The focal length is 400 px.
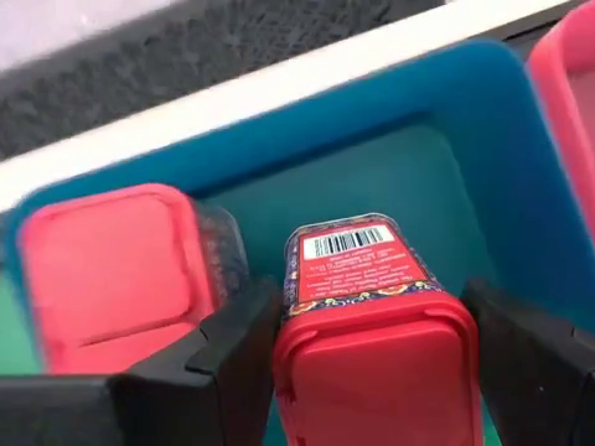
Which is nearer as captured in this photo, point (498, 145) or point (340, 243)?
point (340, 243)

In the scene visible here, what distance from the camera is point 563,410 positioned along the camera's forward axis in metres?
0.059

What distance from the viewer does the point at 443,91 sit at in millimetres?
170

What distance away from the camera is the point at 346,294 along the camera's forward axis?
0.099 meters

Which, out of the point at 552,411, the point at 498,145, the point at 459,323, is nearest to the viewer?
the point at 552,411

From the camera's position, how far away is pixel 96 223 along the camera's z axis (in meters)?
0.123

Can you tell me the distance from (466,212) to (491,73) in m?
0.077

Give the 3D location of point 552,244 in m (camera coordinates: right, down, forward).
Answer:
(0.106, 0.009, 0.158)

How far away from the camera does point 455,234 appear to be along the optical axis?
202mm

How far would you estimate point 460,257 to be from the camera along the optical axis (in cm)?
20.2

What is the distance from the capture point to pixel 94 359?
122 millimetres

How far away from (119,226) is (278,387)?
0.068 metres

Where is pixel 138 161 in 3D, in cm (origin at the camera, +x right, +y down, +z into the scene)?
(-5.4, -2.1, 14.3)

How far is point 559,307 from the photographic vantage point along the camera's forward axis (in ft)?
0.541

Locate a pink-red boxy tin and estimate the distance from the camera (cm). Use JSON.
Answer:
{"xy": [358, 279], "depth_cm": 10.5}

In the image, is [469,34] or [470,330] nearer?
[470,330]

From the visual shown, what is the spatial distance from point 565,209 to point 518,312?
9.3 centimetres

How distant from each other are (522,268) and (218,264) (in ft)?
0.461
